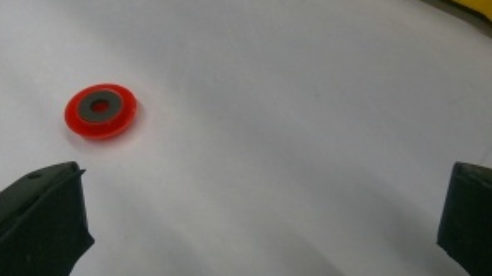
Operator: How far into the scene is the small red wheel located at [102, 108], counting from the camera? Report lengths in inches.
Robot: 6
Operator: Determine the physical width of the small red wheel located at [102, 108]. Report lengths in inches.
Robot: 1
